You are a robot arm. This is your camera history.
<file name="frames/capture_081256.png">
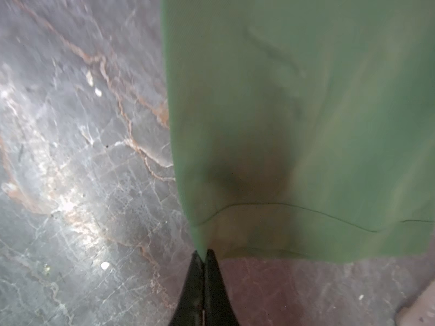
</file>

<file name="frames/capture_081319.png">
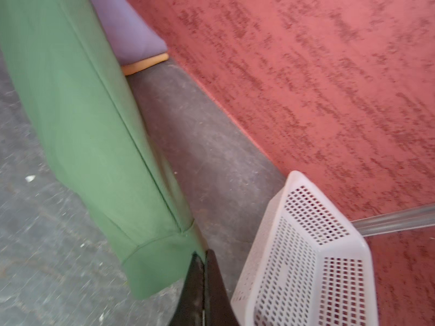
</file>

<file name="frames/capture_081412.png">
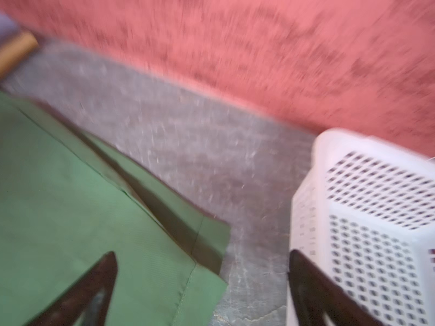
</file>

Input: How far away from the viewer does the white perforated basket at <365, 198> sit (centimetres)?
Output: 27.2
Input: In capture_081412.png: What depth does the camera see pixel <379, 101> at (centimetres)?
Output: 31.3
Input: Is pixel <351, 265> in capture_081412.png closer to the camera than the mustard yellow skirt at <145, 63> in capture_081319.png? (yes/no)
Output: yes
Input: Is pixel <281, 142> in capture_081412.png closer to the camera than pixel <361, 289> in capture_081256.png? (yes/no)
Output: no
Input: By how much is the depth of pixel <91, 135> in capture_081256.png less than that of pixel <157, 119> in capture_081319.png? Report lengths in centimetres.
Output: 33.2
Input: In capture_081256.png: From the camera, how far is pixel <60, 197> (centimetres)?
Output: 10.0
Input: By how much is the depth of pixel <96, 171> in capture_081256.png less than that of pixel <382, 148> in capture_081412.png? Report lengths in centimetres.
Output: 11.8
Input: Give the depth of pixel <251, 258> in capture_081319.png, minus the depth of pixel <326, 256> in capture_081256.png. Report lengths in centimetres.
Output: 18.2
